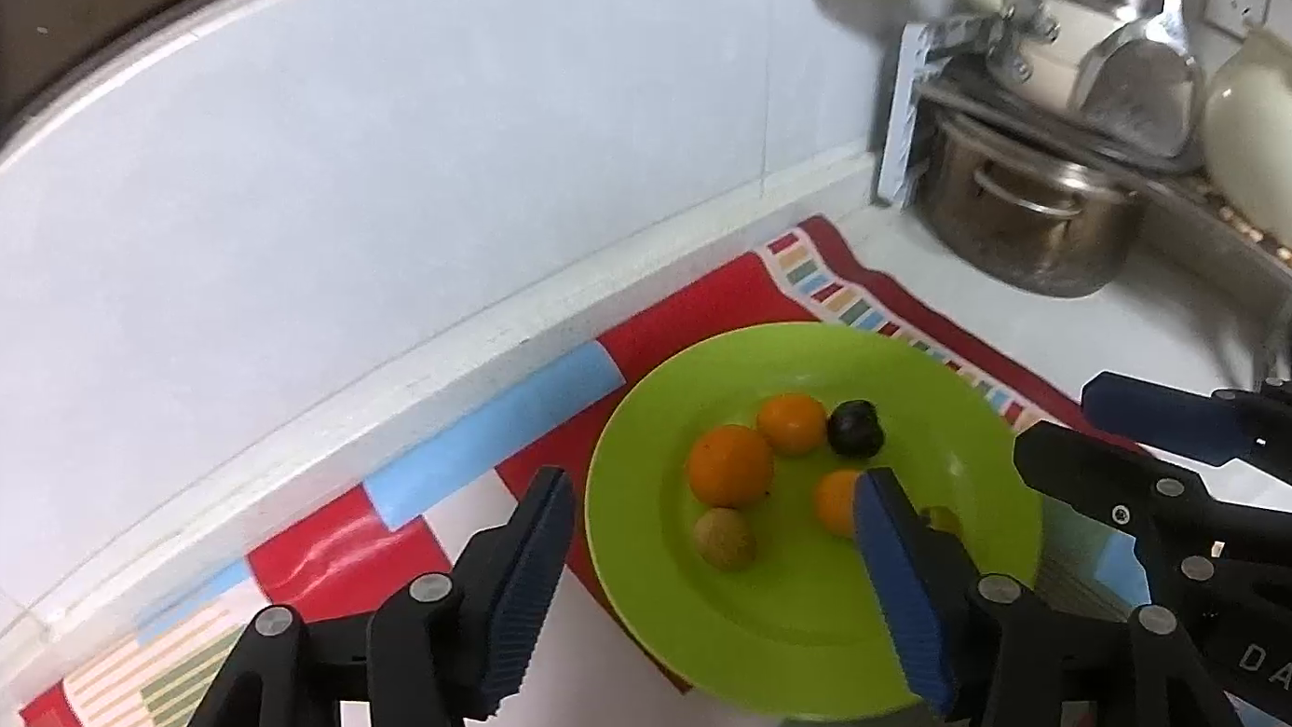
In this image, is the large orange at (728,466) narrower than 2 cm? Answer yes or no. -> No
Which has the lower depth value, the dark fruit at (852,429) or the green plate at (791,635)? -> The green plate
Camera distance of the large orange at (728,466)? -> 24.4 cm
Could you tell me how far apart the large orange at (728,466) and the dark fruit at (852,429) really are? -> 6.7 cm
